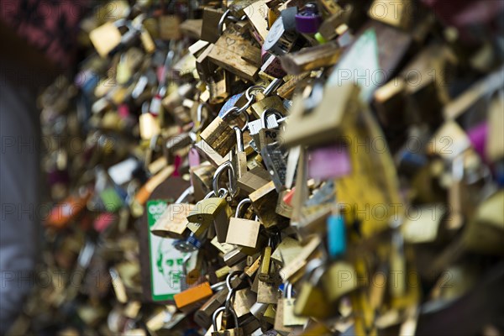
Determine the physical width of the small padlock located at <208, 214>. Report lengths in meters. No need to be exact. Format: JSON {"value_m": 0.04}
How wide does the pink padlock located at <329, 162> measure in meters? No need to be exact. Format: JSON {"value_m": 0.03}
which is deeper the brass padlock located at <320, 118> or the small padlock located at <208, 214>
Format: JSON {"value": "small padlock"}
